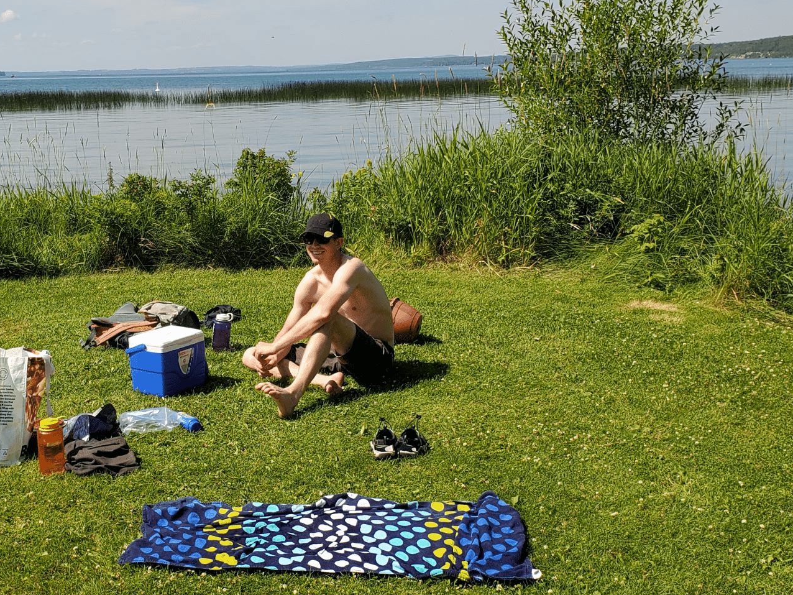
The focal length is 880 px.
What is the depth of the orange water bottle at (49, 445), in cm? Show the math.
Edges: (48, 416), (52, 474)
True size ≈ 34.7 cm
Size in the image = sqrt((52 - 48)^2 + (474 - 416)^2) = 58 px
Distance from the camera = focal length * true size / size in the image = 880 * 34.7 / 58 = 526.5 cm
